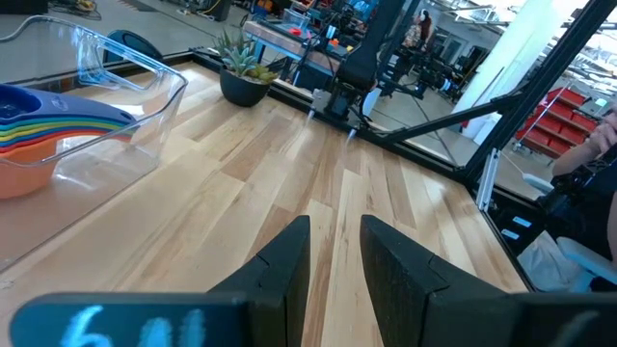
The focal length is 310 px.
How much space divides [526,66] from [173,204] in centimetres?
434.1

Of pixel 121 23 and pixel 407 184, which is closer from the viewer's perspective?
pixel 407 184

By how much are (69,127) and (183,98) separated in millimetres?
306

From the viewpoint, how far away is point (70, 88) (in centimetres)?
43.0

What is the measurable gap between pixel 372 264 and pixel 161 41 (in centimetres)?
391.9

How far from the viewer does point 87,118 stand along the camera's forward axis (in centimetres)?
27.3

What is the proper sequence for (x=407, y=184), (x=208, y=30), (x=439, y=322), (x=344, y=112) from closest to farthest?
(x=439, y=322) → (x=407, y=184) → (x=344, y=112) → (x=208, y=30)

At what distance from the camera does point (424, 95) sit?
390.1cm

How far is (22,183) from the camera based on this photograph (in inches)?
10.09

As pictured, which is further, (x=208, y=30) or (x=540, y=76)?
(x=208, y=30)

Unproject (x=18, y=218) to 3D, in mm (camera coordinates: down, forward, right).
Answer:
(34, 250, -236)

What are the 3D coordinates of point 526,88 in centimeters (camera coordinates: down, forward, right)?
(-19.3, 67.5, 47.3)

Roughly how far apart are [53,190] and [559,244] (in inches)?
33.38

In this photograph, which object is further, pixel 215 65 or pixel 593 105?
pixel 593 105

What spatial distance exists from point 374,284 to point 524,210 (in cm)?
87.4

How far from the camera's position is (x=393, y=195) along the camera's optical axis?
569 millimetres

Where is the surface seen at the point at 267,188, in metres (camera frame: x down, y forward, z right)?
(0.016, 0.424, -0.058)

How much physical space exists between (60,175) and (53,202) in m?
0.040

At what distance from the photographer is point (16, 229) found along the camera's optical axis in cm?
24.1

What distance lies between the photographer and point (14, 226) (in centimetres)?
24.4

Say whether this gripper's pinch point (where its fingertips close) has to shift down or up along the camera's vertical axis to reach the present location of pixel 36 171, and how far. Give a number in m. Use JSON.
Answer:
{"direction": "up", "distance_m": 0.023}

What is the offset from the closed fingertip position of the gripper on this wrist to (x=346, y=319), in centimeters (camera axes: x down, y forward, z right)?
(11.6, 18.4, 2.4)

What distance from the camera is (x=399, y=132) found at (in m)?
0.767

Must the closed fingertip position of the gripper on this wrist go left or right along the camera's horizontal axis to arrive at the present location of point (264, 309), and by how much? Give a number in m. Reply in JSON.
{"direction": "left", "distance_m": 0.016}

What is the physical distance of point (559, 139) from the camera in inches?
147.22

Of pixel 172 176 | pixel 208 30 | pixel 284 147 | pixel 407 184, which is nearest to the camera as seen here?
pixel 172 176

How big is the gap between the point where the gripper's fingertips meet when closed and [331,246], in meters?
0.273
